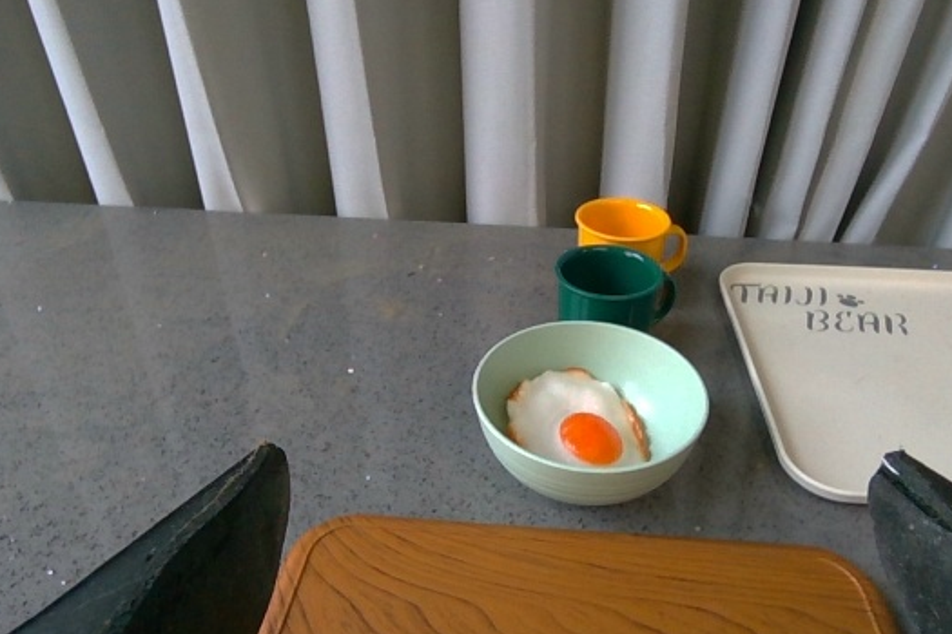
- TCP to the wooden board @ (x=410, y=629) along tool axis (cm): 13.2
- the green bowl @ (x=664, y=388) L-R distance from jaws (cm; positive means left): -8.4
- finger alignment to the wooden board @ (x=410, y=629) (cm; positive means left and down): [5.2, 21.2]
